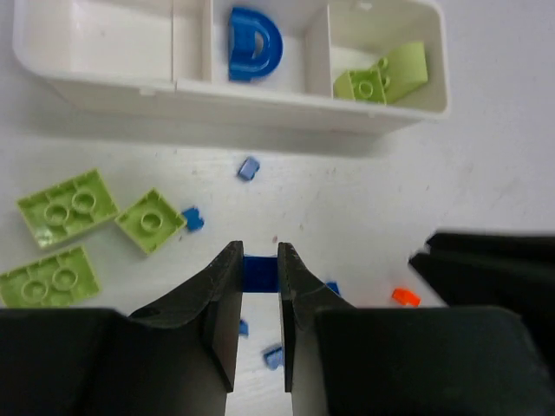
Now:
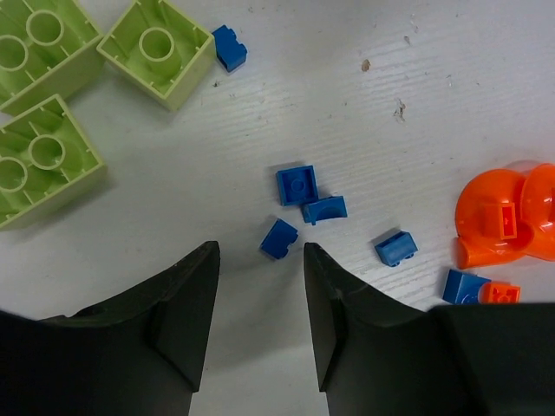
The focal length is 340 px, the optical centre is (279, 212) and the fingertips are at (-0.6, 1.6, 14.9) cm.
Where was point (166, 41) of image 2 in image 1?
[158, 220]
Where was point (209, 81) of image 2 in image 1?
[176, 237]
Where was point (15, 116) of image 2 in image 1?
[49, 253]
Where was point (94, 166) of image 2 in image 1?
[95, 292]
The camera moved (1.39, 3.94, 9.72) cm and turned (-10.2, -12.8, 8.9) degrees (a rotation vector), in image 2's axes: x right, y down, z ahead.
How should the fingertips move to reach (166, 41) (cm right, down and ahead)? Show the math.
Same point in image 1: (158, 220)
Lens distortion: small
Without the rotation = (158, 220) rotated by (10.2, 12.8, -8.9) degrees = (236, 172)
Disparity in y = 172 - 41 = 131 px
Pixels from centre = 172 - 212 = -40 px
Depth = (focal length * move down - pixels from centre * move ahead) / disparity = (340 * 3.94 - (-40) * 9.72) / 131 = (1339.6 - (-388.8)) / 131 = 1728.4 / 131 = 13.2 cm
Right of the camera = (x - centre x) * depth / focal length = (166 - 279) * 13.2 / 340 = -4.4 cm
Down from the camera = (y - centre y) * depth / focal length = (41 - 212) * 13.2 / 340 = -6.6 cm
From the fingertips = (right, down, depth) - fingertips = (-4.4, -6.6, 13.2) - (-0.6, 1.6, 14.9) = (-3.8, -8.2, -1.7) cm
Is that point where the fingertips would close? no
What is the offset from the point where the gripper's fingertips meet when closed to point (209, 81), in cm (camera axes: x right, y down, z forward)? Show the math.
Same point in image 1: (176, 237)
Lens distortion: small
Without the rotation = (176, 237) rotated by (10.2, 12.8, -8.9) degrees = (255, 186)
Disparity in y = 186 - 81 = 105 px
Pixels from centre = 186 - 212 = -26 px
Depth = (focal length * move down - pixels from centre * move ahead) / disparity = (340 * 3.94 - (-26) * 9.72) / 105 = (1339.6 - (-252.72)) / 105 = 1592.32 / 105 = 15.2 cm
Right of the camera = (x - centre x) * depth / focal length = (209 - 279) * 15.2 / 340 = -3.1 cm
Down from the camera = (y - centre y) * depth / focal length = (81 - 212) * 15.2 / 340 = -5.9 cm
From the fingertips = (right, down, depth) - fingertips = (-3.1, -5.9, 15.2) - (-0.6, 1.6, 14.9) = (-2.5, -7.5, 0.3) cm
Is that point where the fingertips would close? no
